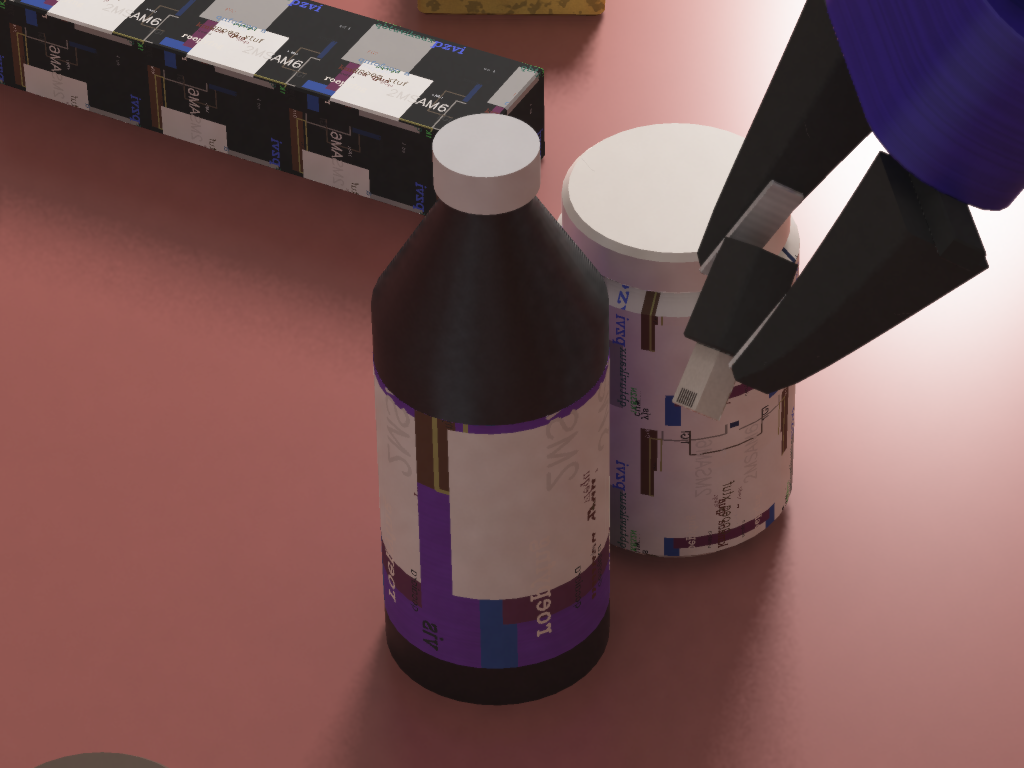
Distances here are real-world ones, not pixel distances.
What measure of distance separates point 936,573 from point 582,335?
0.17 meters

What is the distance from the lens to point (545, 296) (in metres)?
1.27

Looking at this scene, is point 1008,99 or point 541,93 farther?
point 541,93

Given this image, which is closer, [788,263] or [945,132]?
[945,132]

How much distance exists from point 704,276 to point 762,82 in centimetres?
27.9

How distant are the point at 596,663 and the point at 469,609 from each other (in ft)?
0.18

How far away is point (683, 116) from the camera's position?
5.177ft

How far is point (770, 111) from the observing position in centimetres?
104.0

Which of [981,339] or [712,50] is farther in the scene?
[712,50]

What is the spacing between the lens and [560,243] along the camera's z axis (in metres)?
1.28

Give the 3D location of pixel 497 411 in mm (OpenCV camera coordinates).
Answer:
(-4, 8, 1277)

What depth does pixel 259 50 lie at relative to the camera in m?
1.55

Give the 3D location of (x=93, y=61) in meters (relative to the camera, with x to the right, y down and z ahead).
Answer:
(-0.145, -0.112, 1.569)

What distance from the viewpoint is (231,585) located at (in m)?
1.39

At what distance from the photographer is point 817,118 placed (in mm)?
1025

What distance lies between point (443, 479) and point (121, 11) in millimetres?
332

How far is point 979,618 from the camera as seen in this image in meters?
1.38

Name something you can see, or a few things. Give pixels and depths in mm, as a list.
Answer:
- plug (729, 320): 1026 mm
